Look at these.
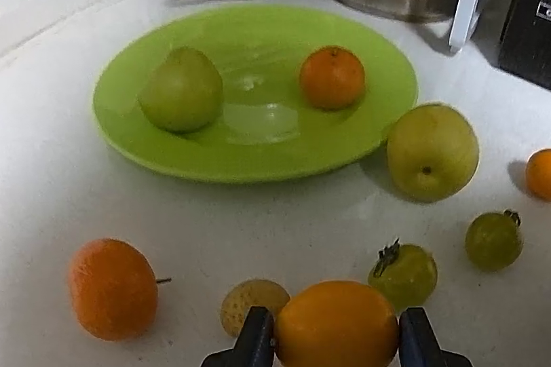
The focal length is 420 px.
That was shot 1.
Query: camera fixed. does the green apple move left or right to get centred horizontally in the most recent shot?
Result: Left
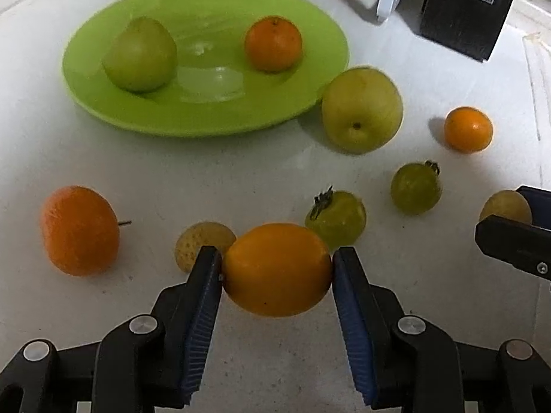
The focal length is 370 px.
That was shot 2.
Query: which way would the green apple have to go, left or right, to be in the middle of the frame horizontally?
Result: Left
